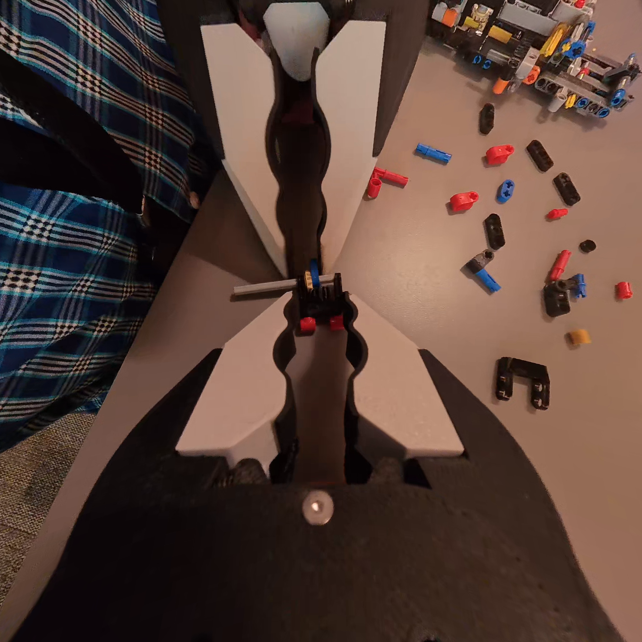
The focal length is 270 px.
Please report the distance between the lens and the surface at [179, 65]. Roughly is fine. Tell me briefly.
The surface at [179, 65] is at a depth of 4 inches.
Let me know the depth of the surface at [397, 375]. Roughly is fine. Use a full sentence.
The surface at [397, 375] has a depth from the camera of 3 inches.
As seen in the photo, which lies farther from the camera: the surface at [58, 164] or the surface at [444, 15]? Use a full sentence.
Between the surface at [58, 164] and the surface at [444, 15], the one lying at greater depth is the surface at [444, 15].
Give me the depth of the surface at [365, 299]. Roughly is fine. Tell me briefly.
The surface at [365, 299] sits 6 inches from the camera.
